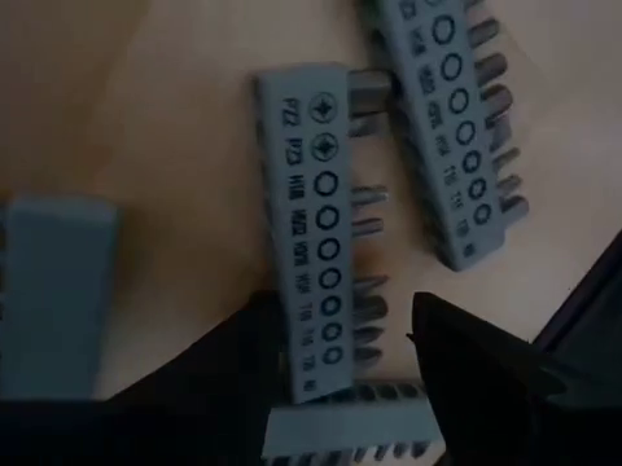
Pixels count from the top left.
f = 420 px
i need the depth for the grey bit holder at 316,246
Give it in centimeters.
I'd say 9.4 cm.
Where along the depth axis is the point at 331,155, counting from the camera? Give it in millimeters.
Approximately 88 mm.
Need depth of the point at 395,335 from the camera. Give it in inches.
I'd estimate 4.9 in.
